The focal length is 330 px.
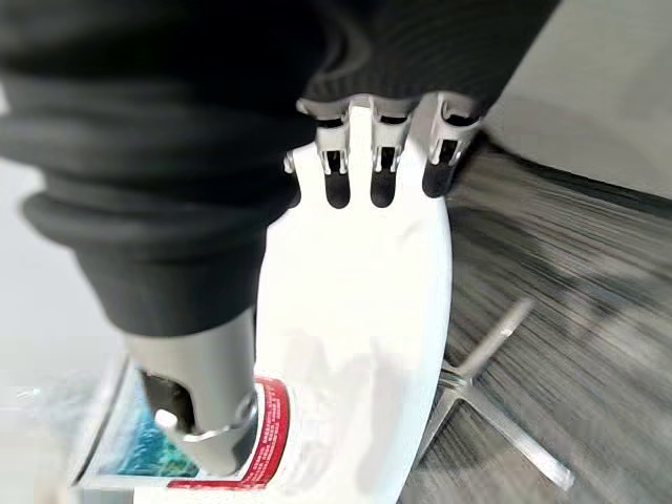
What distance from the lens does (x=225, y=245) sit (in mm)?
61

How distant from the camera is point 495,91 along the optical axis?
0.07 meters

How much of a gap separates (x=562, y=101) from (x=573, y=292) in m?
0.39

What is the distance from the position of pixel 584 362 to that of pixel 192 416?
2.256 feet

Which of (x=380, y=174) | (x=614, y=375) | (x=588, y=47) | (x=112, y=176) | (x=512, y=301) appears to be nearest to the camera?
(x=112, y=176)

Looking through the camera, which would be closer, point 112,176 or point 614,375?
point 112,176

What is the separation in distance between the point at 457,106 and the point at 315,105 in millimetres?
42

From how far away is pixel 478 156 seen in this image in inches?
33.72

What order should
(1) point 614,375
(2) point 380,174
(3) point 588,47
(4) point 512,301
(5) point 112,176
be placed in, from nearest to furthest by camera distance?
(5) point 112,176 < (2) point 380,174 < (3) point 588,47 < (1) point 614,375 < (4) point 512,301

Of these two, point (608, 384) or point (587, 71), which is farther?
point (608, 384)

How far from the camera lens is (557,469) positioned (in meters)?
0.54

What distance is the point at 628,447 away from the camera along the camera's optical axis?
48.4cm

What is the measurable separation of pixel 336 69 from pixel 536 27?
0.117 feet

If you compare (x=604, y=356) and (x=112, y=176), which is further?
(x=604, y=356)

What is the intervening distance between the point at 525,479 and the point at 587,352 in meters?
0.24

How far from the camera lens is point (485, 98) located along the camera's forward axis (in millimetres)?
75

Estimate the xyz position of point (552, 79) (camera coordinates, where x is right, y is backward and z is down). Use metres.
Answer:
(0.240, -0.341, -0.194)

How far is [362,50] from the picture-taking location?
5.7 cm

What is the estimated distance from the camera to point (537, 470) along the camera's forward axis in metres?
0.56

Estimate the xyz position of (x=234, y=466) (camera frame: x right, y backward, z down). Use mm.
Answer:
(-28, -108, 65)

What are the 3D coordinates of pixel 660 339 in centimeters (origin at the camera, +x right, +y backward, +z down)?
(51.7, -49.7, 10.9)

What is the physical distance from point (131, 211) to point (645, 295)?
28.77 inches

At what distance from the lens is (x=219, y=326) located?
0.07 m
